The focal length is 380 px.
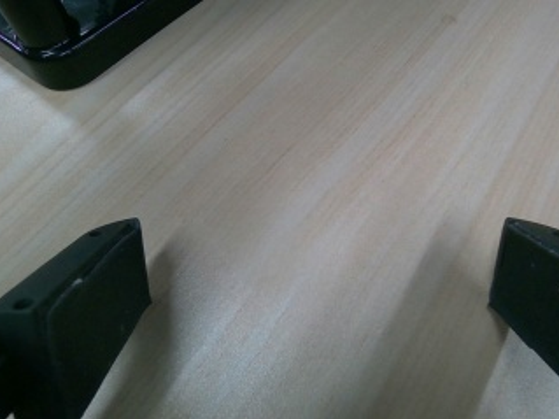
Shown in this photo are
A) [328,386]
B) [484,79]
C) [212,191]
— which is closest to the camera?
[328,386]

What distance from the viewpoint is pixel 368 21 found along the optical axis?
0.15 m

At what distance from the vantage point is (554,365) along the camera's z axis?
2.84 inches

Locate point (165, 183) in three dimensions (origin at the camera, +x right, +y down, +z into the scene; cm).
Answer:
(-3.4, -0.8, 11.5)

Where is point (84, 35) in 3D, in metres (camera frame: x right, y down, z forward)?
(-0.064, -0.057, 0.125)

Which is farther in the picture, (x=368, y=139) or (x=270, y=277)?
(x=368, y=139)

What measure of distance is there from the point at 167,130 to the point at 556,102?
0.438 ft

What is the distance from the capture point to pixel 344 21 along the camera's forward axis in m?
0.15

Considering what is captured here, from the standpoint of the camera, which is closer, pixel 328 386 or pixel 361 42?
pixel 328 386

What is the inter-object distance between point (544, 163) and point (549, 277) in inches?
2.51

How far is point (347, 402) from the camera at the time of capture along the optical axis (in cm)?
8.8

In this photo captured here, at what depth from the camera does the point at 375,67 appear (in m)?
0.14

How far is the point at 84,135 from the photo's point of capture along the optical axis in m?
0.12

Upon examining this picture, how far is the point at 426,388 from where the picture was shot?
89mm

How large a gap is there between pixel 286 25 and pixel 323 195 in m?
0.08

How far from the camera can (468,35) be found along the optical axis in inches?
5.77

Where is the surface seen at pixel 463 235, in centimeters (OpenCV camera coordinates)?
(5.2, 0.7, 10.7)

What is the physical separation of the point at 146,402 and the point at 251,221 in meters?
0.05

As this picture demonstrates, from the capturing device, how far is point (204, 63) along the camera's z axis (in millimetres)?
138

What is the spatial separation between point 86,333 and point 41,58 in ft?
0.33

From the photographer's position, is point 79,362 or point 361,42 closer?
point 79,362

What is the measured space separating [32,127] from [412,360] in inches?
5.29

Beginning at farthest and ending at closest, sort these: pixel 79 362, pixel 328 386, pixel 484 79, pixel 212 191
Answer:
pixel 484 79
pixel 212 191
pixel 328 386
pixel 79 362
